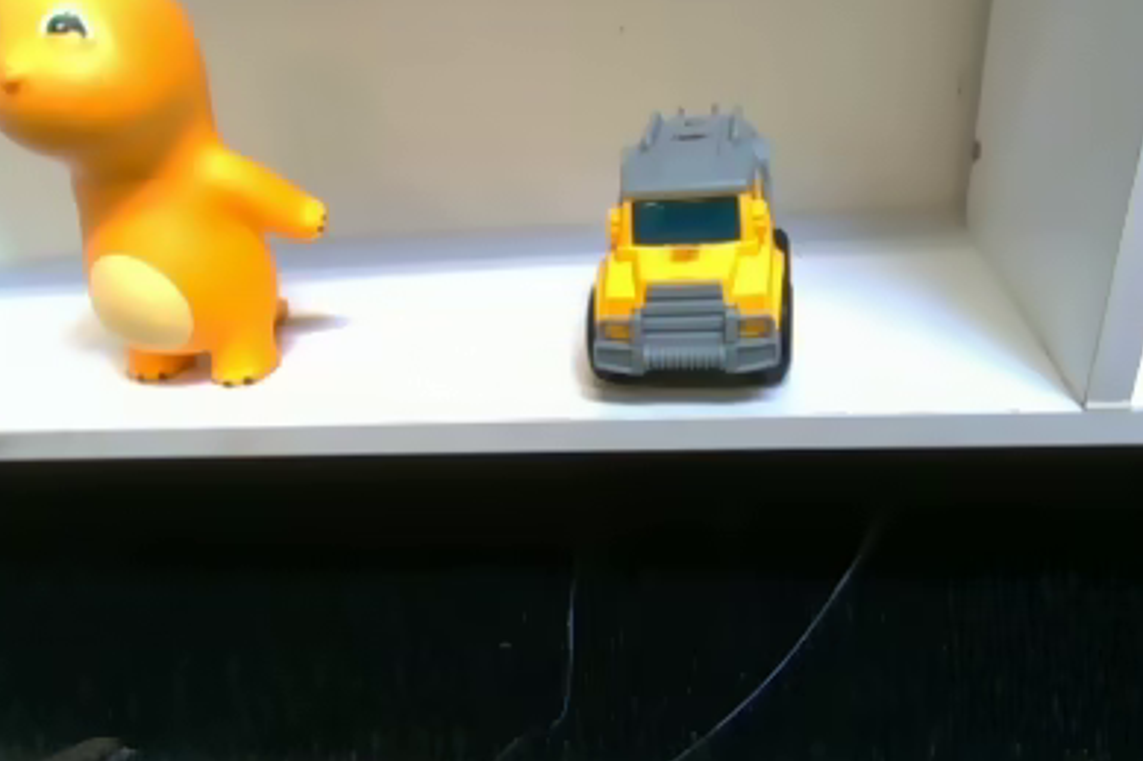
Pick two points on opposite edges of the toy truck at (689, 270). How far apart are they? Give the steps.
Actual size ≈ 8.1 cm
Endpoints: (689, 116), (689, 377)
Size in pixels = 377 - 116 = 261 px
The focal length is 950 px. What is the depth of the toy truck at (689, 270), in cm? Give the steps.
Depth = focal length · actual size / size in pixels = 950 · 8.1 / 261 = 29.5 cm
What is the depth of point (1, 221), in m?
0.52
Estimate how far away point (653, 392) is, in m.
0.31
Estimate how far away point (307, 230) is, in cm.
34.2
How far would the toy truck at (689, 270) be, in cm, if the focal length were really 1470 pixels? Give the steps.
Depth = focal length · actual size / size in pixels = 1470 · 8.1 / 261 = 45.6 cm
